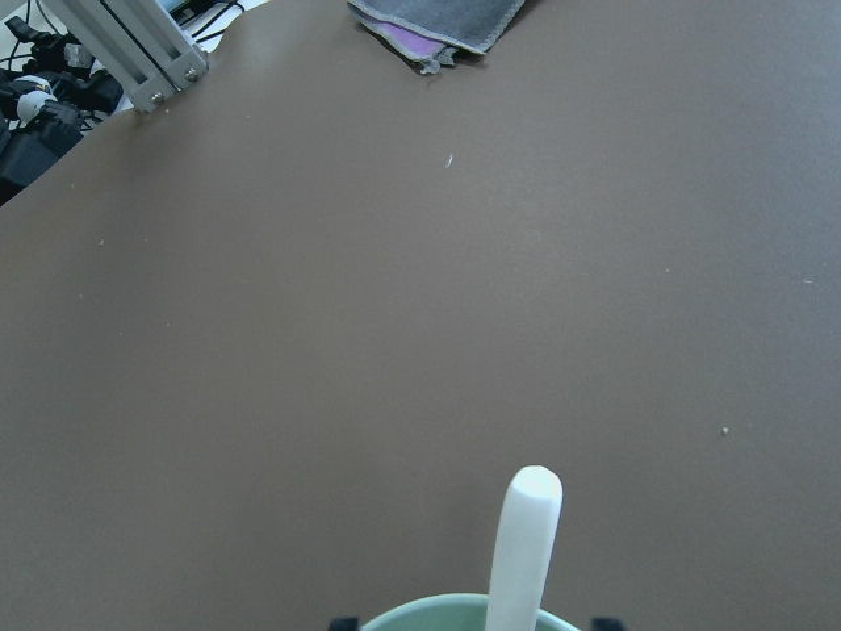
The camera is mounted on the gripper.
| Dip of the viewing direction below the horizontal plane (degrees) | 56 |
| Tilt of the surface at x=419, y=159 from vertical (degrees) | 90 |
